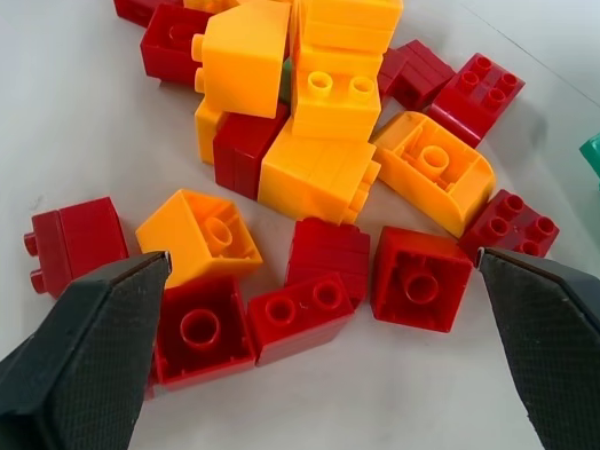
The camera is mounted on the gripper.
* **camera range gap the point at (420, 102) over the point at (449, 395):** 1.7 in.
* **the point at (340, 376) z-depth:** 6.0 in.
* **the point at (70, 24) depth value:** 8.1 in.
* **distance camera to the point at (208, 295):** 5.4 in.
* **viewer distance to the point at (541, 173):** 8.0 in.
* **distance the point at (70, 24) to the point at (208, 295):** 6.0 in.
* **measured depth of the point at (175, 167):** 7.1 in.
